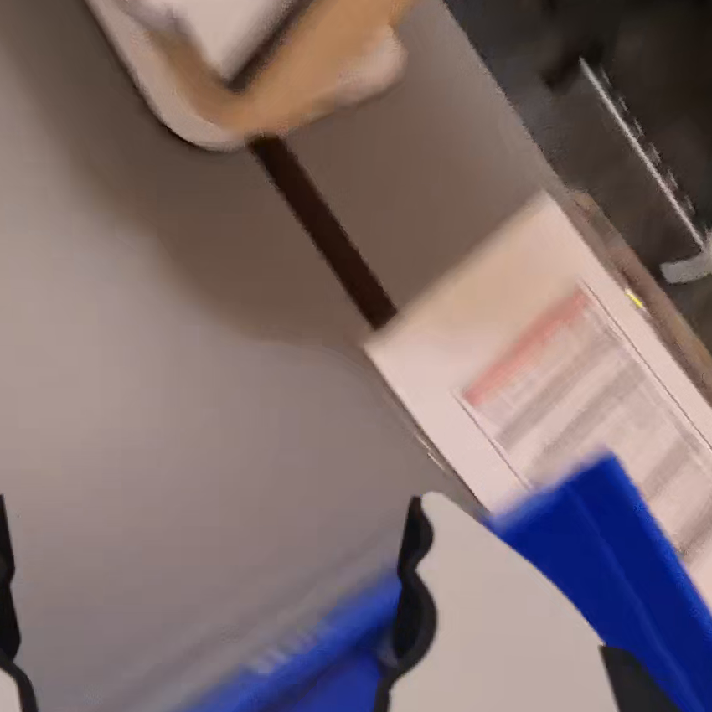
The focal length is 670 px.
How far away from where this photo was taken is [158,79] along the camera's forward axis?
1.308 feet

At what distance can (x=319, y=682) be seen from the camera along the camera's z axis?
316 mm

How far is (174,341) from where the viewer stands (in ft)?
1.158

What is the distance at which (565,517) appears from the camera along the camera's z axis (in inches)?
13.20

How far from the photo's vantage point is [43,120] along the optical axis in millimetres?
365

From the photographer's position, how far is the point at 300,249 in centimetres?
40.8
